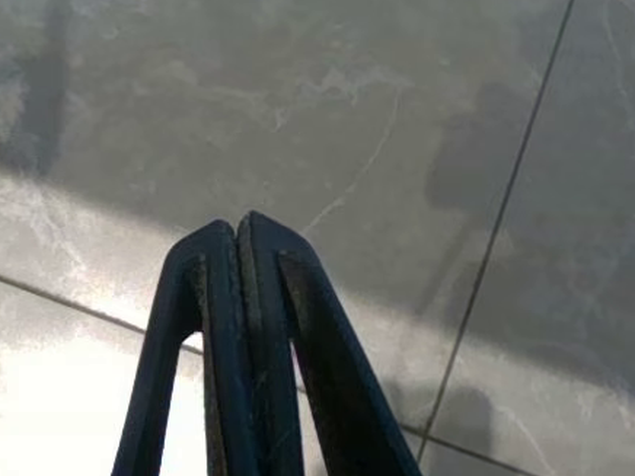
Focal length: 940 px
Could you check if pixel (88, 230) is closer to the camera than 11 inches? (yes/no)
No
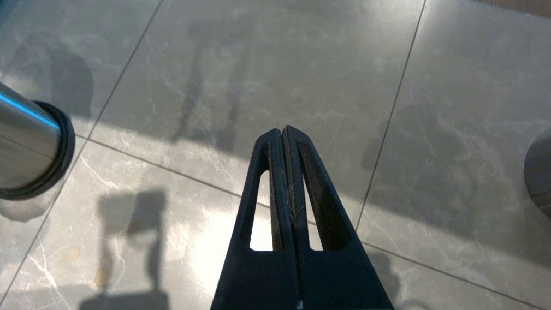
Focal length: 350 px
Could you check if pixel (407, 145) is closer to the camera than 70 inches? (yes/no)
Yes
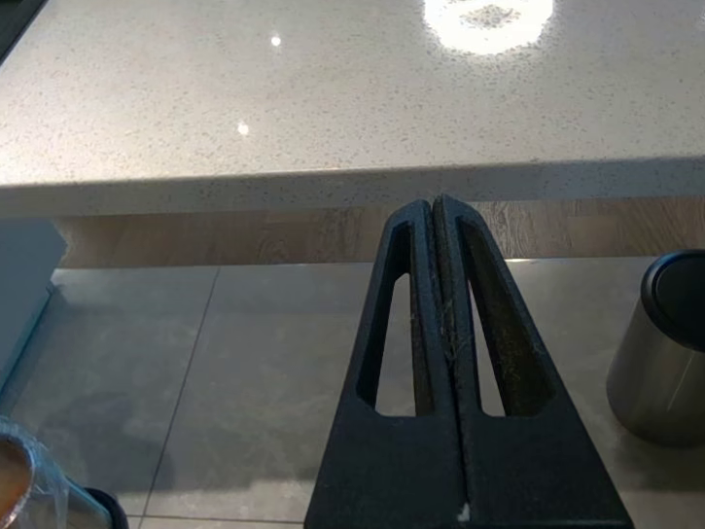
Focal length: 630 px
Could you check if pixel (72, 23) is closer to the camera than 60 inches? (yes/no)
Yes
